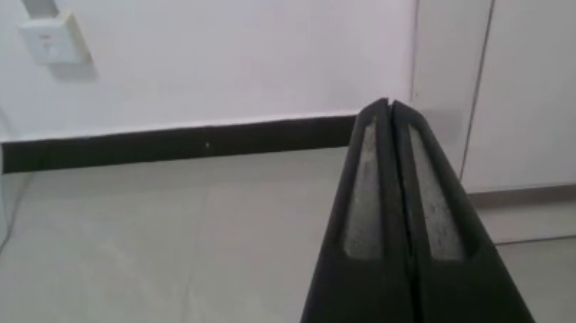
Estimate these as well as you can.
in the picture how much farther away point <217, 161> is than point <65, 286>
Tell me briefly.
Point <217, 161> is 10.6 cm farther back.

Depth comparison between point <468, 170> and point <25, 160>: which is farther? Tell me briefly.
I think point <25, 160>.

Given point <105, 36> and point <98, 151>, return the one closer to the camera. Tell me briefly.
It looks like point <105, 36> is nearer.

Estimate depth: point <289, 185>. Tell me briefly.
Maybe 68.8 cm.

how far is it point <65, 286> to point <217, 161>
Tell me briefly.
I get 25.2 cm.

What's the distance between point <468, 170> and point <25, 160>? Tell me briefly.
About 62.4 cm, straight-line.

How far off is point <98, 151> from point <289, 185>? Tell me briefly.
Estimated: 28.3 cm.

